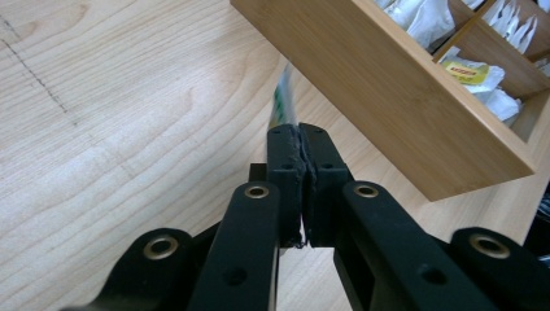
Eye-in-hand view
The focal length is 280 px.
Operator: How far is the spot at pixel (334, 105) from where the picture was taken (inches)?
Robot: approx. 8.7 in
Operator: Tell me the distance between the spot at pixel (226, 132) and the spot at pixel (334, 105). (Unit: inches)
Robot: approx. 3.5 in
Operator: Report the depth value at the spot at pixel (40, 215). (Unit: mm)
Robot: approx. 147 mm
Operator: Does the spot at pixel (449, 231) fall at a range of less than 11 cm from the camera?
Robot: no
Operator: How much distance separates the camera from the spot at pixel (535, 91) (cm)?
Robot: approx. 19.2 cm
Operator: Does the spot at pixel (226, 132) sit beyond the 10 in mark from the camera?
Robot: no
